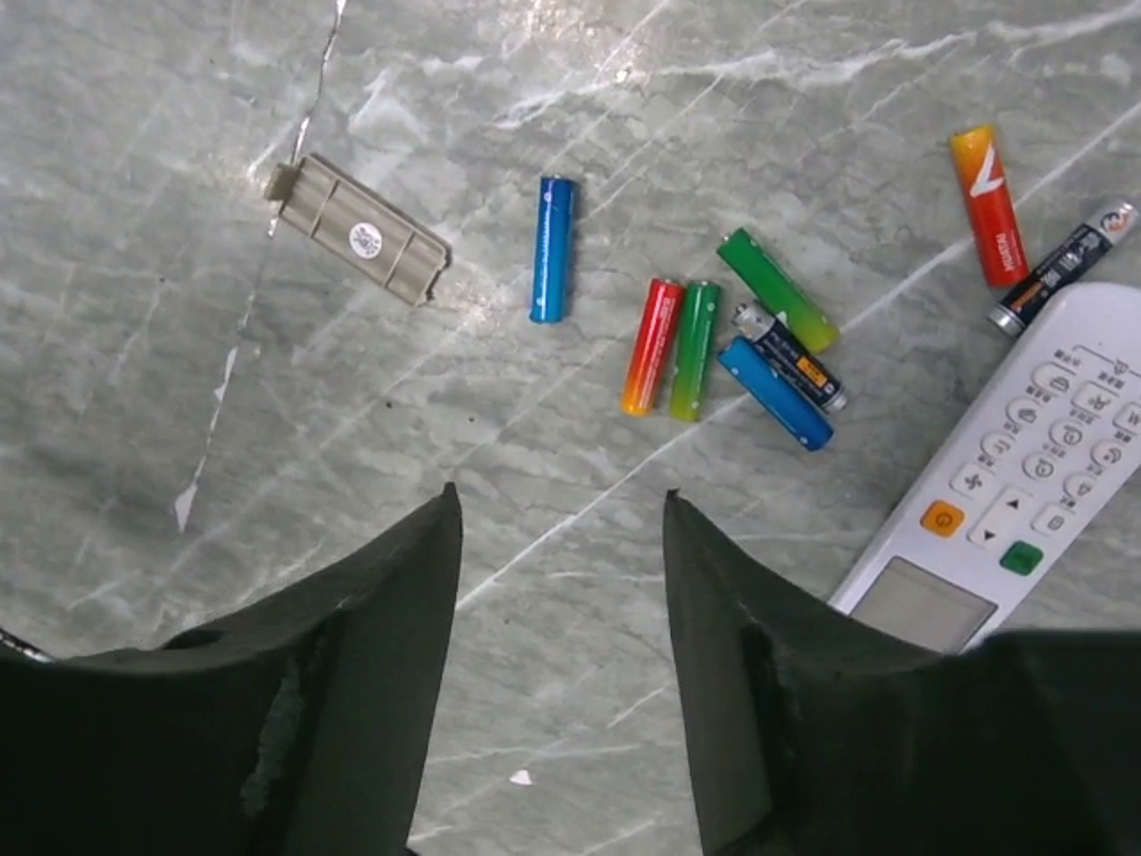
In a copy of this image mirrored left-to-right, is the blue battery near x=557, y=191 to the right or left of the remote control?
Right
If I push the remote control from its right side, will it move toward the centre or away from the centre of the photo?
Toward the centre
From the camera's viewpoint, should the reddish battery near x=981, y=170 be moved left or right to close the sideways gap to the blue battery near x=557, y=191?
Left
